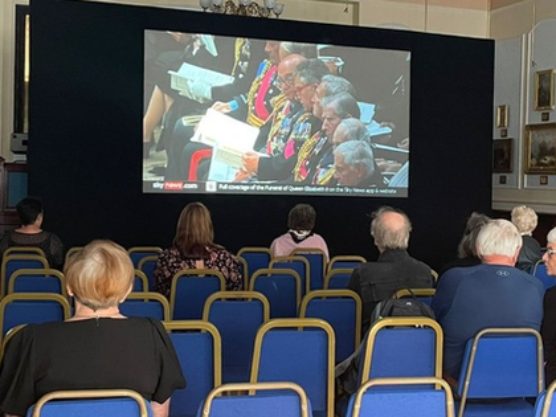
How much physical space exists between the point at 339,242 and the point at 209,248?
270 inches

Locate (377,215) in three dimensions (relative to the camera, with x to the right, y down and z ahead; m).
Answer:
(0.57, 0.04, 5.46)

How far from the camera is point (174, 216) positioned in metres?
11.8

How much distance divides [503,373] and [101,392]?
188 cm

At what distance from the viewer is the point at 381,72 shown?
1272 centimetres

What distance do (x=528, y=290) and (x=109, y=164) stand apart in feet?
26.1

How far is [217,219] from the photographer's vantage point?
12136mm

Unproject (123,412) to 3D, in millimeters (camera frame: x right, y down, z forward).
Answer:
(-416, 554, 2635)

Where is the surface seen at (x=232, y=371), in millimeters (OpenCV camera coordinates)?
(-212, 763, 4501)

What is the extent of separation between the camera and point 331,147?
41.0 feet

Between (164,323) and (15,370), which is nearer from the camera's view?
(15,370)

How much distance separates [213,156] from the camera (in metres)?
12.0

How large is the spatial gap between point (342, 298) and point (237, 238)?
752 cm

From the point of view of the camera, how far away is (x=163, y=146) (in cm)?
1177

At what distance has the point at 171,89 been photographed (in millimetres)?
11809

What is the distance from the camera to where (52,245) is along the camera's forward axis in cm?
679

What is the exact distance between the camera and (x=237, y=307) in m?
4.45

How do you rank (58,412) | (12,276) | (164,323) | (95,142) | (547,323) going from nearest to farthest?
(58,412), (164,323), (547,323), (12,276), (95,142)

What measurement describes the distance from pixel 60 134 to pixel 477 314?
7.98 m

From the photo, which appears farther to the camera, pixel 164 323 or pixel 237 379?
pixel 237 379

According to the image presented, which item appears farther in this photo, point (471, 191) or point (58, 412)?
point (471, 191)

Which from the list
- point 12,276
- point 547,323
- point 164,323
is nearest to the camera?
point 164,323

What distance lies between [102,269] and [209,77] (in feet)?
30.0
